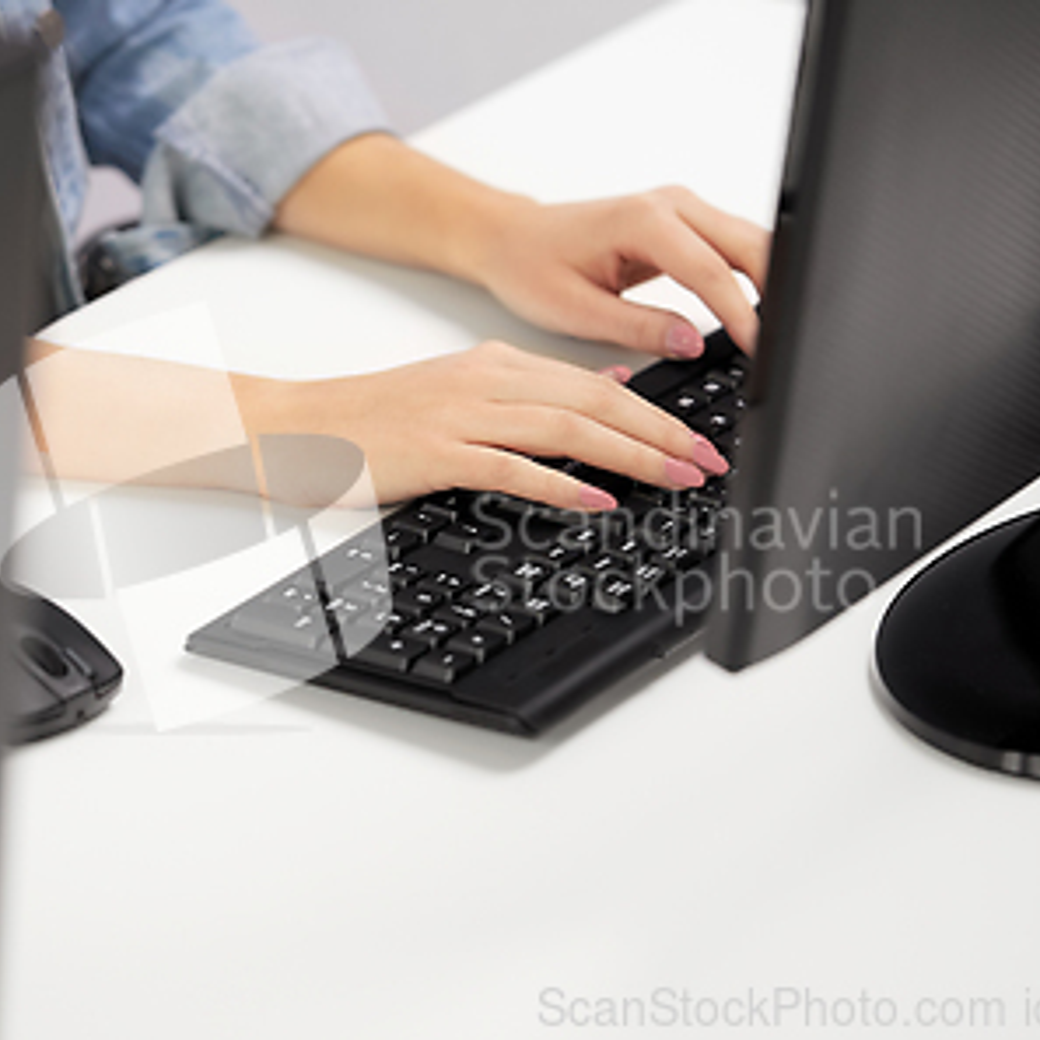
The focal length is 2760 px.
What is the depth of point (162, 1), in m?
1.476
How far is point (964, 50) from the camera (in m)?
0.847
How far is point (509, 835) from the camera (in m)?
0.935
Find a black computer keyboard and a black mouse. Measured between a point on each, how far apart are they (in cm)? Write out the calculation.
Black computer keyboard: at (509, 586), depth: about 100.9 cm
Black mouse: at (54, 670), depth: about 99.9 cm
Offset across the image: about 16.8 cm
Depth offset = 100.9 - 99.9 = 1.0 cm
Distance = sqrt(offset across the image^2 + depth offset^2) = sqrt(16.8^2 + 1.0^2) = 16.8 cm
